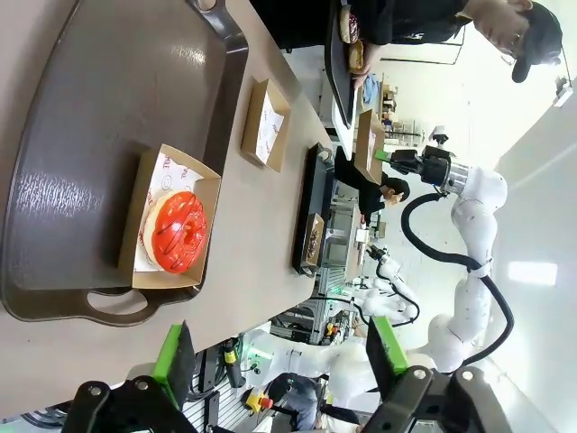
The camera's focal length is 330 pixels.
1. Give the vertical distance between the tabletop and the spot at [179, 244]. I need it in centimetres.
4.2 cm.
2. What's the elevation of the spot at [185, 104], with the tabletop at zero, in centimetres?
0.0 cm.
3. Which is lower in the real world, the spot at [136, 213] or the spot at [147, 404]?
The spot at [136, 213].
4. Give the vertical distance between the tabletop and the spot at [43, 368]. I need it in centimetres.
0.0 cm.
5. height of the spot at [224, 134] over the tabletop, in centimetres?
2.4 cm.
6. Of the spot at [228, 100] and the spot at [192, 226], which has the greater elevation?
The spot at [192, 226].
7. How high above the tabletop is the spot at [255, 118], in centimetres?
2.1 cm.
